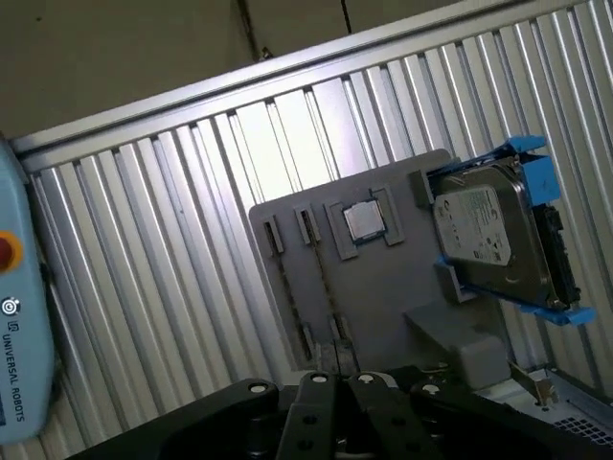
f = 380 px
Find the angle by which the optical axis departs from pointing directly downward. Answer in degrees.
2 degrees.
